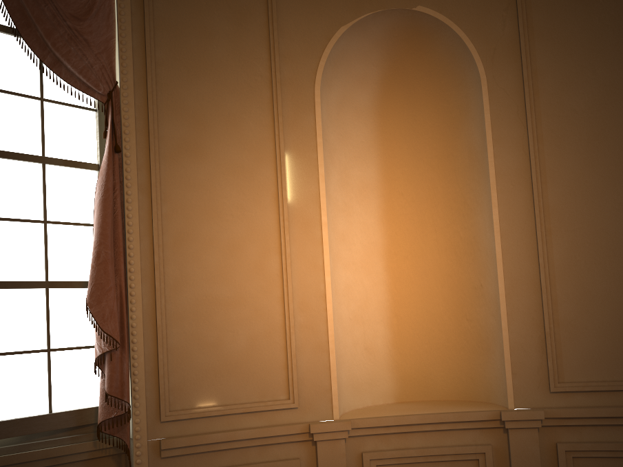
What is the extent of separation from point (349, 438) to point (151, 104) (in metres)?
2.02

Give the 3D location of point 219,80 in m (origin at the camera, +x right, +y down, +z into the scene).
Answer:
(-0.49, -0.82, 3.35)

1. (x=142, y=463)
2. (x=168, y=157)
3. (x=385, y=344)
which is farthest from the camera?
(x=385, y=344)

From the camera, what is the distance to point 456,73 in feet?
12.0

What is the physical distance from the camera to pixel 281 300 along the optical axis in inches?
128

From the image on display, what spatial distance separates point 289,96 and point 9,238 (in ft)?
5.20

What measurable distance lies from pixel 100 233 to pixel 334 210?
130 centimetres

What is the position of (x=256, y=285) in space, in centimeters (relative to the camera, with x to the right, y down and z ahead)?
(-29, 27, 323)

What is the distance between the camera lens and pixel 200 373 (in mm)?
3094

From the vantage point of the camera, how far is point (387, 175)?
3836 millimetres

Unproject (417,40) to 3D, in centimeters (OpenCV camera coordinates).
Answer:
(64, -115, 370)

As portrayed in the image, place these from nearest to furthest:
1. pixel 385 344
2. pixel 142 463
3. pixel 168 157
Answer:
1. pixel 142 463
2. pixel 168 157
3. pixel 385 344

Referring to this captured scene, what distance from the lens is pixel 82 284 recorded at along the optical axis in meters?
3.15

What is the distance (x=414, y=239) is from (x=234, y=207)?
1.17 metres

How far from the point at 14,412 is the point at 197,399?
0.83 metres

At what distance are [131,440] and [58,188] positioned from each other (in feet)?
4.37

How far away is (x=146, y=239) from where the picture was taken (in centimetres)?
311

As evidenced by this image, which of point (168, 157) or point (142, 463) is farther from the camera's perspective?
point (168, 157)

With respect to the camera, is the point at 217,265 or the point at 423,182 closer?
the point at 217,265

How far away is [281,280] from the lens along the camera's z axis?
10.7ft

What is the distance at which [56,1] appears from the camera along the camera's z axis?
314cm

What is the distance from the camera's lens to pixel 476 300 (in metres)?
3.50
